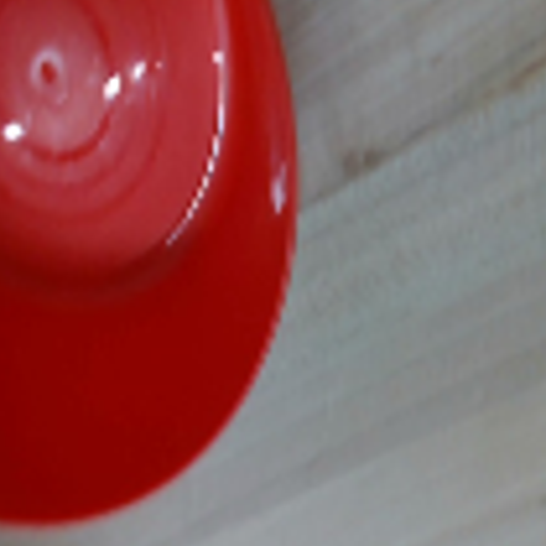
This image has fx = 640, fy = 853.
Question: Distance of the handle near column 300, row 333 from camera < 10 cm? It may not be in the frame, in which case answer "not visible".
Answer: not visible

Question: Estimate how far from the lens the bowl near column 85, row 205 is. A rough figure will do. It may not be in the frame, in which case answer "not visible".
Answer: About 16 cm.

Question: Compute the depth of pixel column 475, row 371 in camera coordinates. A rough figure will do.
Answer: About 19 cm.

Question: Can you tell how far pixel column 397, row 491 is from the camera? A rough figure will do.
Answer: About 21 cm.

